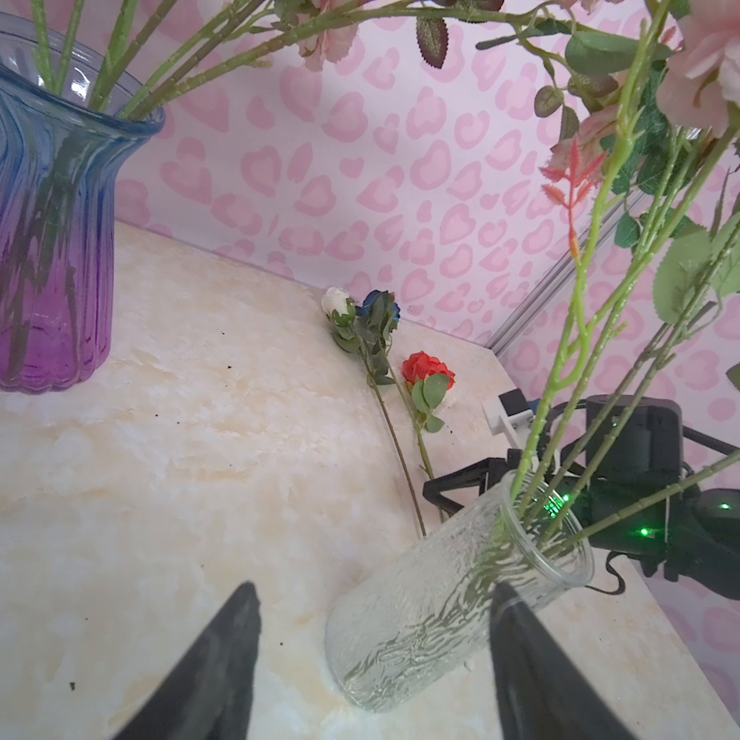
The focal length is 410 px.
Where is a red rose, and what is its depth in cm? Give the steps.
Position in the image: (421, 365)
Edges: (401, 368), (451, 371)
Span in pixels = sqrt((451 - 401)^2 + (371 - 368)^2) = 50 px
True span ≈ 7.8 cm
Distance = focal length * true span / span in pixels = 410 * 7.8 / 50 = 64.0 cm
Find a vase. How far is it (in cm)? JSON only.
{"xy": [26, 317], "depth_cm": 29.3}
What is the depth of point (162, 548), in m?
0.308
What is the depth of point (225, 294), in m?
0.552
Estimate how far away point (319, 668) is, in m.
0.312
